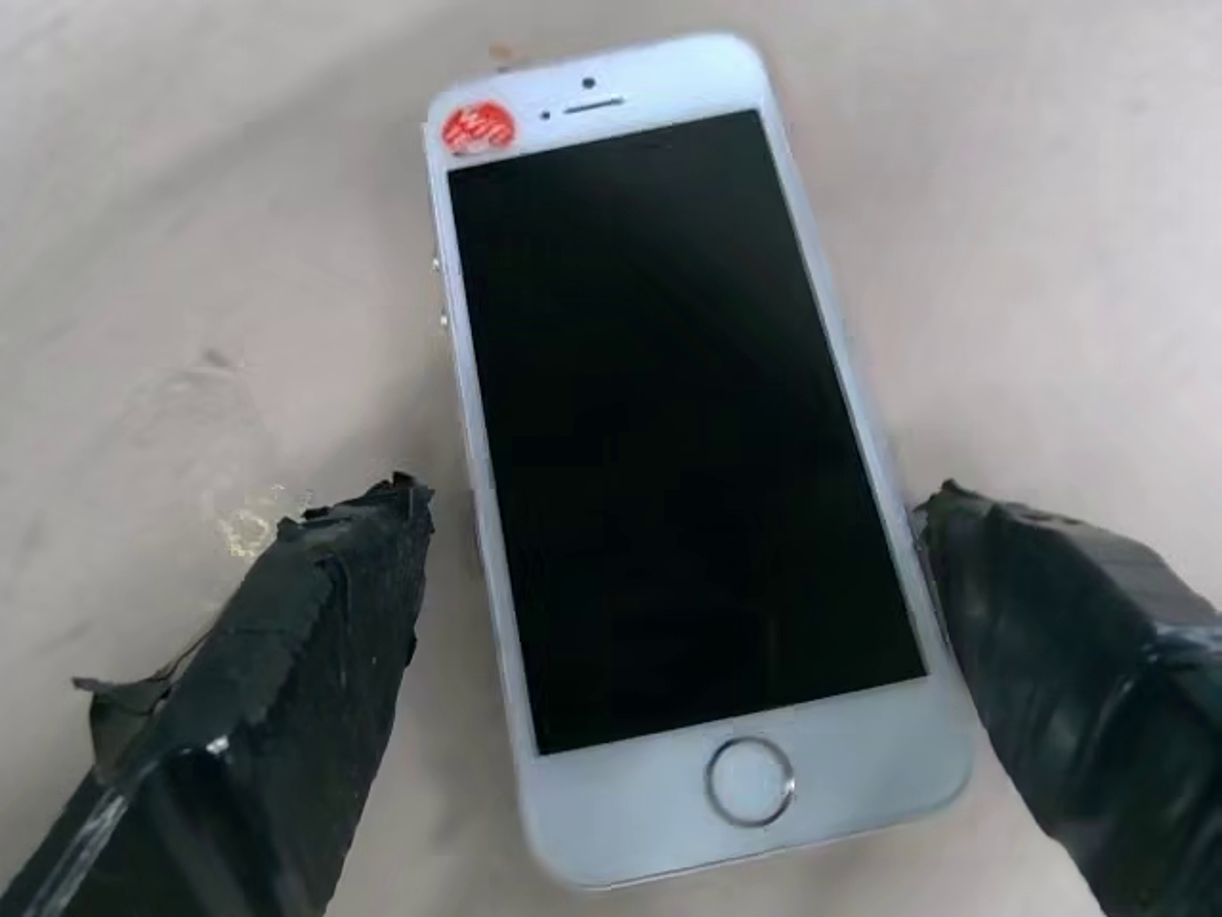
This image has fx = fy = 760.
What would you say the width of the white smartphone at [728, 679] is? 5.5 centimeters.
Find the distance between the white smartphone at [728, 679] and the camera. 9.3 centimeters.
